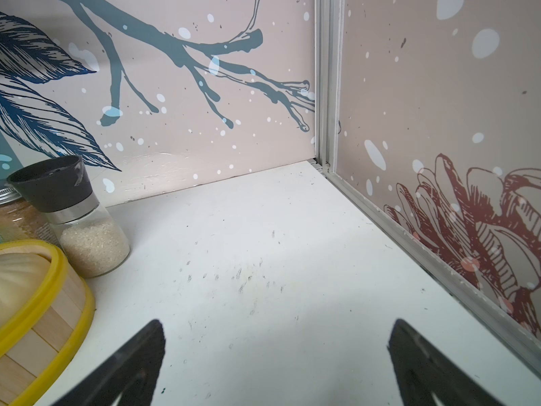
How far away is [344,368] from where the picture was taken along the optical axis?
185mm

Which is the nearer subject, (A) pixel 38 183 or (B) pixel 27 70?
(A) pixel 38 183

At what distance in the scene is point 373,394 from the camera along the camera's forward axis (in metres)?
0.170

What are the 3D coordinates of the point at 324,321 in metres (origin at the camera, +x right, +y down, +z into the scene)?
(0.052, 0.105, 0.217)

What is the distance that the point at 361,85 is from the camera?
0.390 m

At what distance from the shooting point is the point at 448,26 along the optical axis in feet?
0.777

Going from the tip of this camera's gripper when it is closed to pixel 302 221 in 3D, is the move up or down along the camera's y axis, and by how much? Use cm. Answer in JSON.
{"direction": "up", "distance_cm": 2.4}

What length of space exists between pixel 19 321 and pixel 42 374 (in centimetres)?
4.8

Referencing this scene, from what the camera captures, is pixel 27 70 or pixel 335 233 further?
pixel 27 70

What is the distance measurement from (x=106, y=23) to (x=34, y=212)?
29.9cm

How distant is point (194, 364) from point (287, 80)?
48.4 cm

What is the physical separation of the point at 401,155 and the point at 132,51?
1.551 ft

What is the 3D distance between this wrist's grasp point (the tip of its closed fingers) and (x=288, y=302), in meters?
0.150

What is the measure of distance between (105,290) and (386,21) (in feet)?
1.595

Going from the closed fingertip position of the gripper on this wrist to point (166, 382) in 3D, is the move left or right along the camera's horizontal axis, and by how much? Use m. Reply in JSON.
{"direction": "left", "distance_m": 0.089}

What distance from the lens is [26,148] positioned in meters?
0.407

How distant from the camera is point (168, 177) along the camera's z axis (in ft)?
1.611

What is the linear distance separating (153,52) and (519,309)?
610 millimetres

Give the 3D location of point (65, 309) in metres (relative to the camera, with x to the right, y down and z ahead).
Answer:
(-0.186, 0.091, 0.212)

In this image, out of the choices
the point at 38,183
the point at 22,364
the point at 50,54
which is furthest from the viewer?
the point at 50,54

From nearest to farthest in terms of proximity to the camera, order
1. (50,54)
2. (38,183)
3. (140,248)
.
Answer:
(38,183) → (140,248) → (50,54)

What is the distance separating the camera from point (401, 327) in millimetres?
84

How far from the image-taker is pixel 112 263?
11.39 inches

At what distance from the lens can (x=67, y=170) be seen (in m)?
0.234

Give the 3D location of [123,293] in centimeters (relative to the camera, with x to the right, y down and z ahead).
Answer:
(-16.9, 9.6, 26.5)

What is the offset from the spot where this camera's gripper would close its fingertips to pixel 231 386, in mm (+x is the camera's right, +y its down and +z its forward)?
(-34, 87, 88)

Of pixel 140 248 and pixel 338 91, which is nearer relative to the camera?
pixel 140 248
